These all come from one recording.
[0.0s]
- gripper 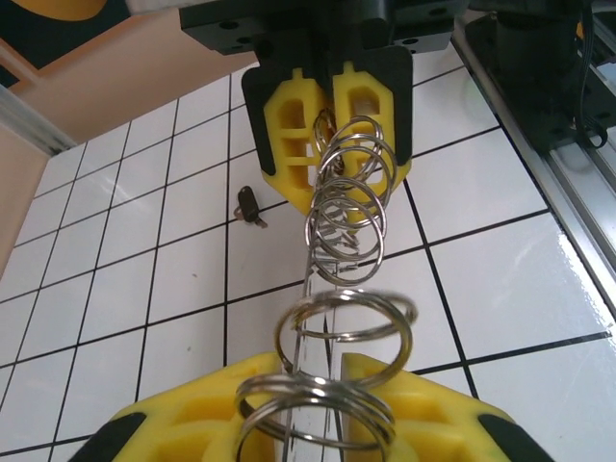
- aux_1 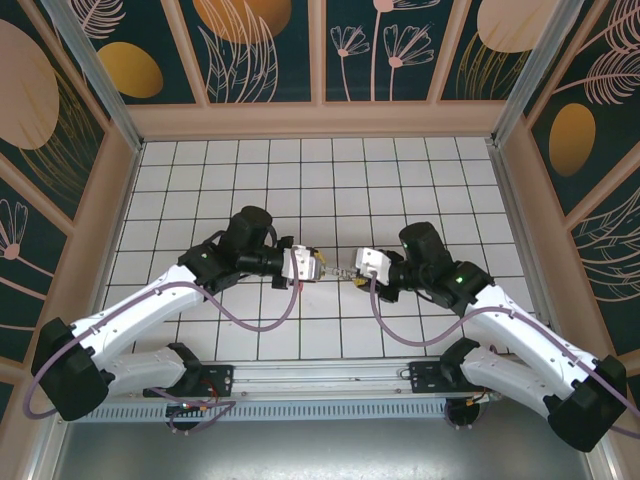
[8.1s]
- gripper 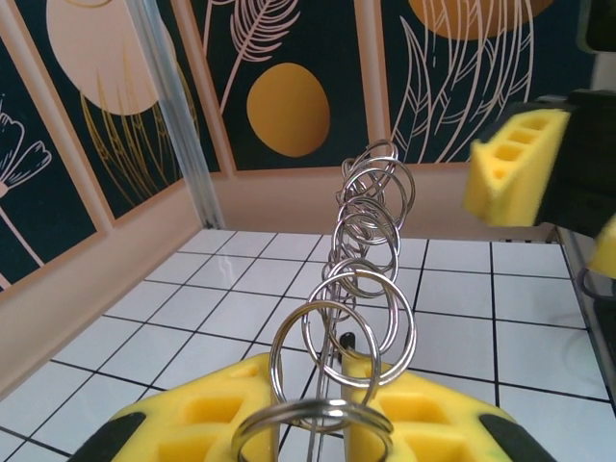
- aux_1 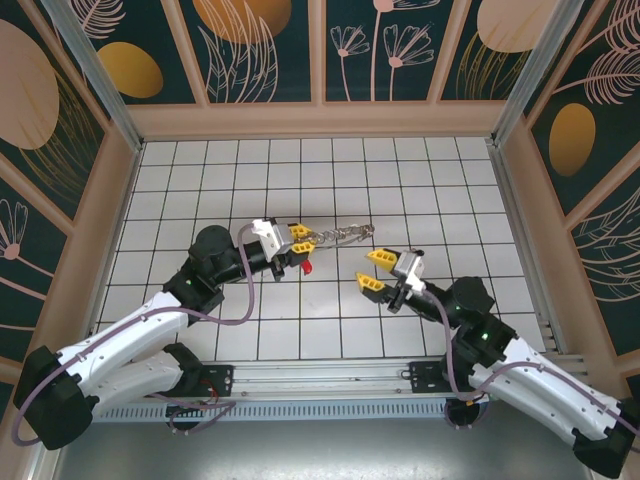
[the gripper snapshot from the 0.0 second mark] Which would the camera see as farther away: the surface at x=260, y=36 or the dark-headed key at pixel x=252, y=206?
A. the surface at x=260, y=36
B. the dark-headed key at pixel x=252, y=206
B

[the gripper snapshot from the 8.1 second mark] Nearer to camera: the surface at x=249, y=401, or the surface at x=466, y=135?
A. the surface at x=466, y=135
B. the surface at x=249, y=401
B

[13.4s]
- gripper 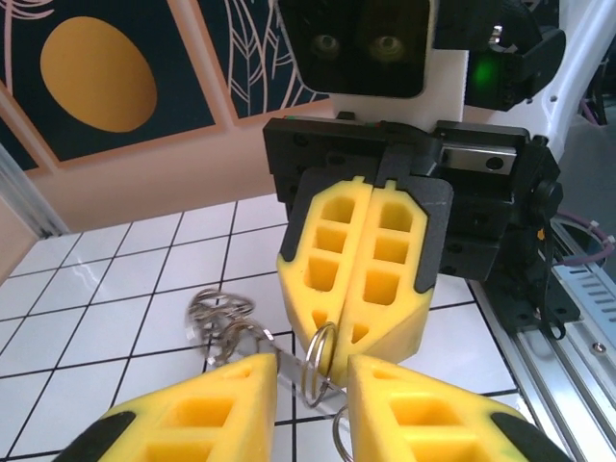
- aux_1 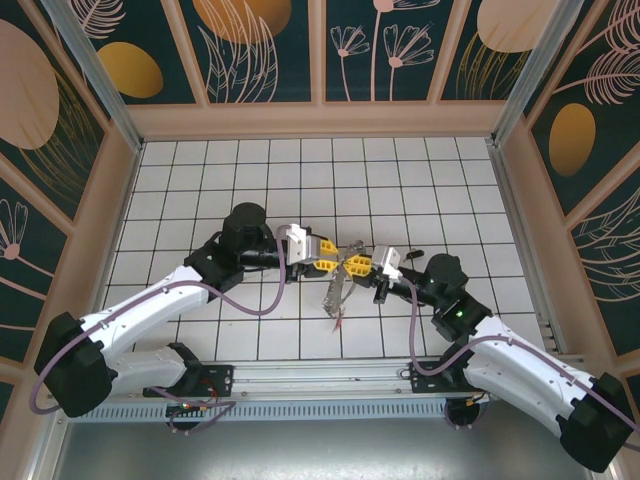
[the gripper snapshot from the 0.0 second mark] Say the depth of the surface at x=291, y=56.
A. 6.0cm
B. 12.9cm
B

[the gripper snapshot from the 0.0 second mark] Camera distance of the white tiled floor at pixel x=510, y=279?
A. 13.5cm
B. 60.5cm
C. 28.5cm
C

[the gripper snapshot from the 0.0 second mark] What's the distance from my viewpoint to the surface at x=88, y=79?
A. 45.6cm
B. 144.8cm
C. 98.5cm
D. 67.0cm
D

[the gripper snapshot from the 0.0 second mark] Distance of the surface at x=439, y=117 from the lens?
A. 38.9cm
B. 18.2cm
A

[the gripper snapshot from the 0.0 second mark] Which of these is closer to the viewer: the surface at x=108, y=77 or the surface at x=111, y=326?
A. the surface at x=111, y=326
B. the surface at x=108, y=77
A

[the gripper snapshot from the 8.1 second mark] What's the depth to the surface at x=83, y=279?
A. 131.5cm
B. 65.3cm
B

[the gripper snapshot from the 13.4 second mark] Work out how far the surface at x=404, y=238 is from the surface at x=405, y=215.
1.0cm

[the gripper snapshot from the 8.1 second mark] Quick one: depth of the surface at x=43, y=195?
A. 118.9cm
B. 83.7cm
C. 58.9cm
C

